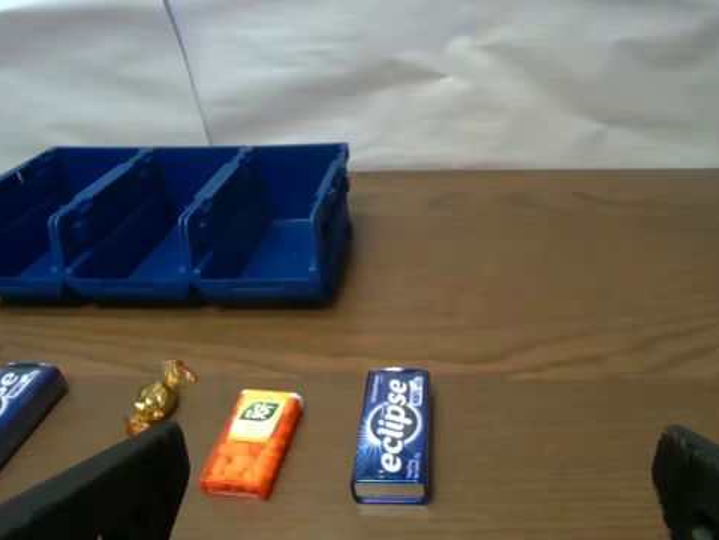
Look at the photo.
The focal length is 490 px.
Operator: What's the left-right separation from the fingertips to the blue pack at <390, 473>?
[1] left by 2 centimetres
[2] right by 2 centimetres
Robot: [1]
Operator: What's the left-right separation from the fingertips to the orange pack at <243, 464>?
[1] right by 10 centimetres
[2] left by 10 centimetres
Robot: [2]
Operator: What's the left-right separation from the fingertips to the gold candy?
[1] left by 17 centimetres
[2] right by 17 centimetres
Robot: [1]
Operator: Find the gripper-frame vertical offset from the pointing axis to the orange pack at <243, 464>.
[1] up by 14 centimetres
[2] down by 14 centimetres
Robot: [2]
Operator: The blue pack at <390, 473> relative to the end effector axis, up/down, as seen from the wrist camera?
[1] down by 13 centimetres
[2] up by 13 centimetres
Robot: [1]
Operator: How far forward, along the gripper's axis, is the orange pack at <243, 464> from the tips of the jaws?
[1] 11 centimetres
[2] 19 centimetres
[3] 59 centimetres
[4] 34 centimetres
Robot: [1]
